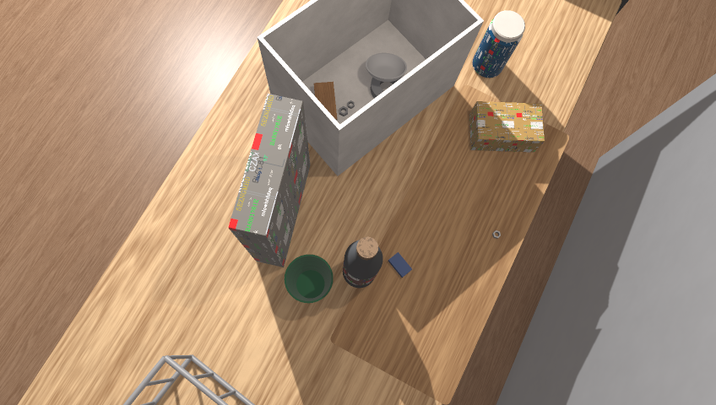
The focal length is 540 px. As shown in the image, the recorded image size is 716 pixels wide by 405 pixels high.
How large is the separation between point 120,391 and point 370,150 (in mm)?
602

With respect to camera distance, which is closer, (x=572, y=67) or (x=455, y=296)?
(x=455, y=296)

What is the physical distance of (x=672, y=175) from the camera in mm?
1188

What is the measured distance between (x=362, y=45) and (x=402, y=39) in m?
0.08

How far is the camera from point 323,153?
992mm

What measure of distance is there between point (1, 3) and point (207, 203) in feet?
4.58

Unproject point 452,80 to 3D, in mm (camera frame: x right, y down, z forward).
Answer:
(182, -234, 1042)

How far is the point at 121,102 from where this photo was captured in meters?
1.74

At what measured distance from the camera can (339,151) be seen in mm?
897

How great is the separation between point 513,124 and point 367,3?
0.35 m

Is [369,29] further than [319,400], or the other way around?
[369,29]

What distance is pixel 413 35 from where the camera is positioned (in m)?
1.07

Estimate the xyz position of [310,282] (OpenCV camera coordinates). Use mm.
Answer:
(-84, 141, 960)

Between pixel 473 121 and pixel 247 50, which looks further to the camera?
pixel 247 50

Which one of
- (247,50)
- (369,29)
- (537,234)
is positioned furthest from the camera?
(247,50)

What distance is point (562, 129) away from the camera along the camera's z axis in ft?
3.50

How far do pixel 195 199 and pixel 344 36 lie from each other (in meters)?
0.41

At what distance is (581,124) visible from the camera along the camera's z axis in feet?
5.89

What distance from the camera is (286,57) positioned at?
3.098 ft

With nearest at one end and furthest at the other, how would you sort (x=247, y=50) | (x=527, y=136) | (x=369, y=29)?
(x=527, y=136)
(x=369, y=29)
(x=247, y=50)

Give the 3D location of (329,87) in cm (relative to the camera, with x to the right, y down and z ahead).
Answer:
(-5.4, -22.1, 103.9)

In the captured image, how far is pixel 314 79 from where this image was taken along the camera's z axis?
1.07 meters

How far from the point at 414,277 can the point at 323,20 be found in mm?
475
